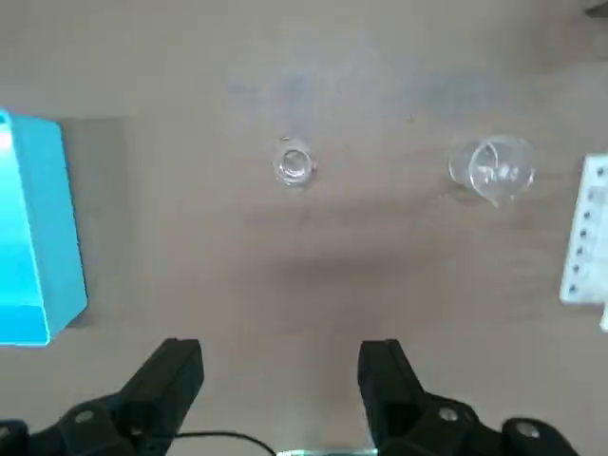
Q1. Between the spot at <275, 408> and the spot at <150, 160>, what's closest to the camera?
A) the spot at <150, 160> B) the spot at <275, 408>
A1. A) the spot at <150, 160>

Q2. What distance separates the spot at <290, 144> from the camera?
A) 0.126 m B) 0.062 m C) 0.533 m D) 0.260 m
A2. C) 0.533 m

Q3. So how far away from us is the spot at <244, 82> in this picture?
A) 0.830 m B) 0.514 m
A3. B) 0.514 m

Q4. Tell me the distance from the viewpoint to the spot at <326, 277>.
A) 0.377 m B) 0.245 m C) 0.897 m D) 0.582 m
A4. D) 0.582 m

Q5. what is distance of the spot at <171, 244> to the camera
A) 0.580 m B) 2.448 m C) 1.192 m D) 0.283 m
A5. A) 0.580 m

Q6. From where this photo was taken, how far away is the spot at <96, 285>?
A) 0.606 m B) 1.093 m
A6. A) 0.606 m

